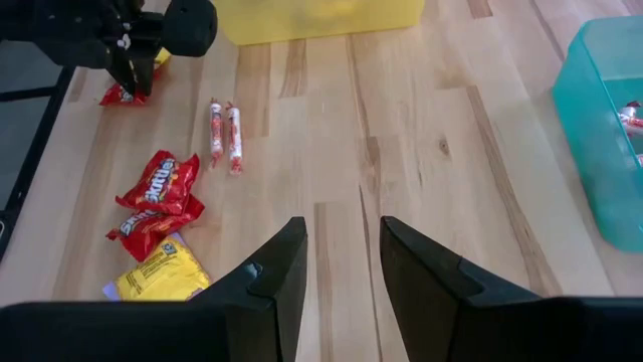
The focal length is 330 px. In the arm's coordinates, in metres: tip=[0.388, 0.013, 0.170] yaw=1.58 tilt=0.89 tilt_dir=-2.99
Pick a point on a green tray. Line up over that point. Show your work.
Green tray: at (613, 131)
Spot straight below the gripper: (371, 310)
Gap right in the image ≈ 0.184 m
Gap up in the image ≈ 0.108 m
Image right, in the arm's axes = (cos(yaw), sin(yaw)) = (cos(1.58), sin(1.58)) = (-0.009, 1.000)
Image up, in the arm's axes = (-sin(yaw), cos(yaw)) = (-1.000, -0.009)
Move = gap right * image right + gap up * image up = 0.184 * (-0.009, 1.000) + 0.108 * (-1.000, -0.009) = (-0.110, 0.183) m
New position = tip + move = (0.388, 0.013) + (-0.110, 0.183) = (0.278, 0.196) m
Length of the move = sqrt((-0.110)^2 + 0.183^2) = 0.214 m
Lined up to begin with (within 0.02 m)? 0.214 >= 0.02, so no
